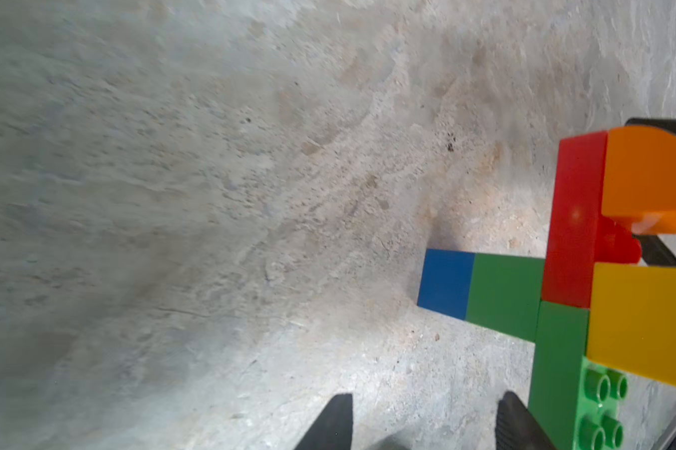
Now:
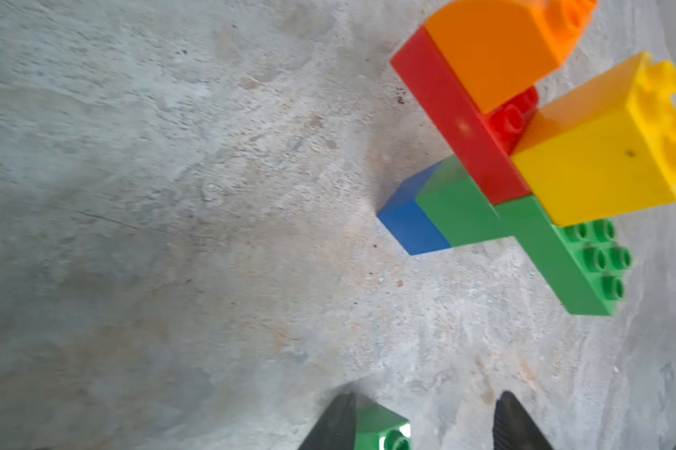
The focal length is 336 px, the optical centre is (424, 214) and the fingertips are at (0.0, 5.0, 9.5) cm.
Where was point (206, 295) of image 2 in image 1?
[269, 373]
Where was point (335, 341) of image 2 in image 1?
[379, 400]
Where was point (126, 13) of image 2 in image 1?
[190, 82]
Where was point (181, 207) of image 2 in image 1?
[247, 289]
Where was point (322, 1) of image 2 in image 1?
[383, 42]
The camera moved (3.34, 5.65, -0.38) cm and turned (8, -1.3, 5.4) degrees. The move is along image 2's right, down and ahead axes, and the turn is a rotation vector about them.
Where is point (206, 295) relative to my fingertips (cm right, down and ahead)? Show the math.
Same point in image 1: (269, 373)
Lens distortion: small
Without the rotation = (269, 373) rotated by (-8, 1.3, -5.4) degrees = (285, 448)
Disparity in y = 448 − 295 = 153 px
Pixels from centre = 448 − 214 = 234 px
Depth = (focal length × move down − pixels from centre × move ahead) ÷ disparity = (336 × 5.65 − 234 × (-0.38)) ÷ 153 = (1898.4 − (-88.92)) ÷ 153 = 1987.32 ÷ 153 = 13.0 cm
Right of the camera ≈ -8.4 cm
Down from the camera ≈ 2.9 cm
Offset = (right, down, depth) − fingertips = (-8.4, 2.9, 13.0) − (0.0, 5.0, 9.5) = (-8.4, -2.1, 3.5) cm
Between the fingers? no
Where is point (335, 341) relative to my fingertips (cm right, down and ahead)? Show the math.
Same point in image 1: (379, 400)
Lens distortion: small
Without the rotation = (379, 400) rotated by (-8, 1.3, -5.4) degrees = (404, 470)
Disparity in y = 470 − 341 = 129 px
Pixels from centre = 470 − 214 = 256 px
Depth = (focal length × move down − pixels from centre × move ahead) ÷ disparity = (336 × 5.65 − 256 × (-0.38)) ÷ 129 = (1898.4 − (-97.28)) ÷ 129 = 1995.68 ÷ 129 = 15.5 cm
Right of the camera ≈ -4.1 cm
Down from the camera ≈ 5.5 cm
Offset = (right, down, depth) − fingertips = (-4.1, 5.5, 15.5) − (0.0, 5.0, 9.5) = (-4.1, 0.5, 6.0) cm
Between the fingers? no
